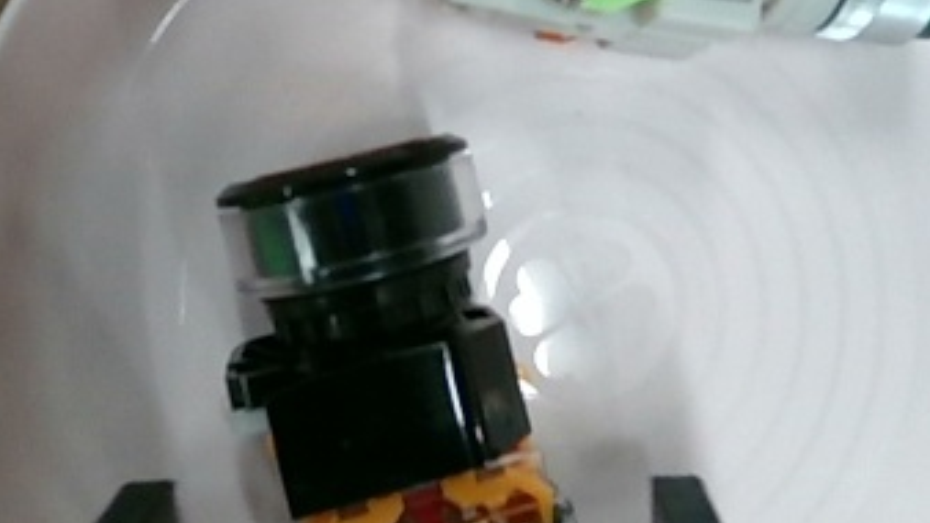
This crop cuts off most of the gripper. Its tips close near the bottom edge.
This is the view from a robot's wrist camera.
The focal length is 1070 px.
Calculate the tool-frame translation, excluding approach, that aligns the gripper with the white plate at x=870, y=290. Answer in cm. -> Right by 7 cm, up by 3 cm
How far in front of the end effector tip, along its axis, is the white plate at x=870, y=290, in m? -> 0.01 m
